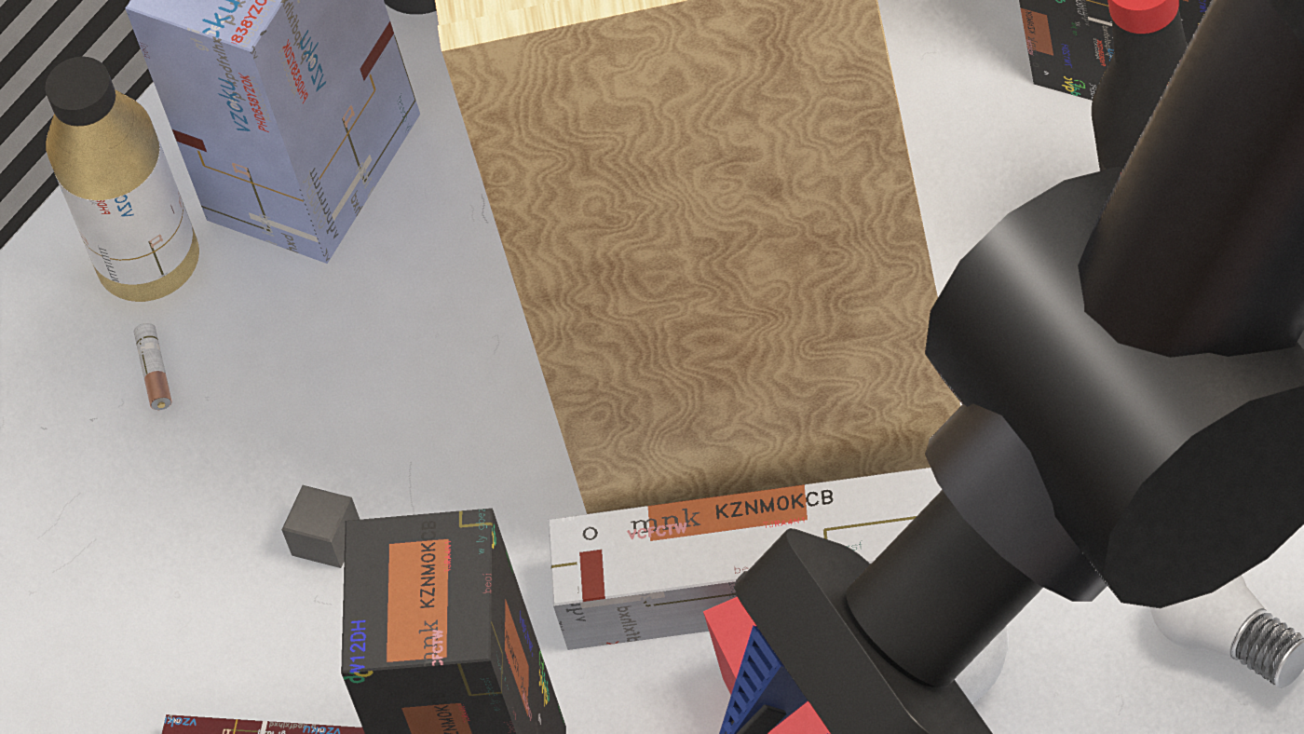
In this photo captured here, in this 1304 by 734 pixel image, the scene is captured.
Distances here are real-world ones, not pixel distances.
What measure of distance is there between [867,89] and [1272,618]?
328mm

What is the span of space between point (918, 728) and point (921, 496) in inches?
19.45

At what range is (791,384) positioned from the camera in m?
2.636

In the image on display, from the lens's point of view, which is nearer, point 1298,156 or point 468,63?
point 1298,156

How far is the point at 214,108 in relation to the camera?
108.70 inches

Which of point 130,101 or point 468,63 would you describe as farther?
point 130,101

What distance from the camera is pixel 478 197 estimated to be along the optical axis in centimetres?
284.7

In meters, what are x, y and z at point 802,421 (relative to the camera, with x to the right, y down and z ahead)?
(0.067, 0.024, 2.662)

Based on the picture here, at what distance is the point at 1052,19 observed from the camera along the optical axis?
9.112 ft

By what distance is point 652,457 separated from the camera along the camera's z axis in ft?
8.758

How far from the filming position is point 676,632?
269.6cm

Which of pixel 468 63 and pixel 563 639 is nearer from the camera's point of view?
pixel 468 63

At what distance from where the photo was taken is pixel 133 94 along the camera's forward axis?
387.1cm

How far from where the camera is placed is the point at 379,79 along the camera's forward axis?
282.5 centimetres

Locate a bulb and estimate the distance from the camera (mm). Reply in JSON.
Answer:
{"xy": [1235, 632], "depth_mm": 2617}

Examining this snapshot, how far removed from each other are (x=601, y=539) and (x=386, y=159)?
270 millimetres

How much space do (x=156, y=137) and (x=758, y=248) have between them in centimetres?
36.4

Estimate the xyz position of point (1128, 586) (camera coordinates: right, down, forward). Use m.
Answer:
(0.172, 0.079, 2.162)

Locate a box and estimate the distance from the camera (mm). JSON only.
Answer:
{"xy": [279, 109], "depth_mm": 2741}
